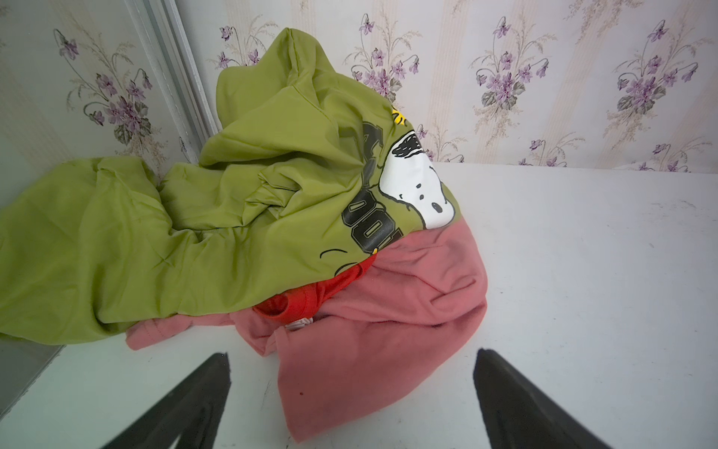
Do we move right or left to line up with the small bright red cloth at (307, 299)? Reply in plain English. Answer: Left, I think.
Do we move right or left to line up with the plain soft salmon-pink cloth at (388, 330)? Reply in plain English. Answer: Right, I think.
The small bright red cloth at (307, 299) is how far from the camera? [centimeters] Roughly is fine. Reply in plain English. Answer: That's 21 centimeters.
How far must the jaws travel forward to reach the level of the plain soft salmon-pink cloth at (388, 330)? [centimeters] Roughly is fine. Reply in plain English. Answer: Something like 9 centimeters.
